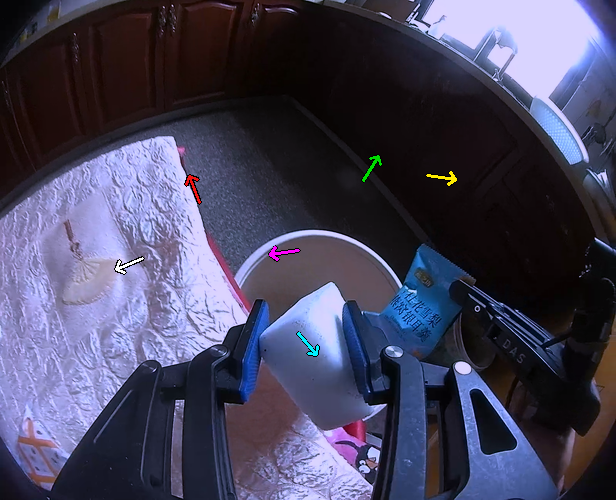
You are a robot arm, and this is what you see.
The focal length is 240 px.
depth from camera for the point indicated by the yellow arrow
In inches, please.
31.4 inches.
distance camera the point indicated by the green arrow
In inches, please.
42.1 inches.
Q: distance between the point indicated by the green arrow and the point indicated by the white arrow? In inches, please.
45.8 inches.
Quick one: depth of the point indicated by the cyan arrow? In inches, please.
3.5 inches.
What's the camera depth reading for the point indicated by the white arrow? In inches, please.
6.1 inches.
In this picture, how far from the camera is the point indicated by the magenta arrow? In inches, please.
12.0 inches.
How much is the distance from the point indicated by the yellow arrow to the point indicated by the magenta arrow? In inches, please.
34.6 inches.
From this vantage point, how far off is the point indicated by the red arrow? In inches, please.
34.8 inches.
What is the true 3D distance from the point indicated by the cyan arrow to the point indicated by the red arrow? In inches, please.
39.5 inches.
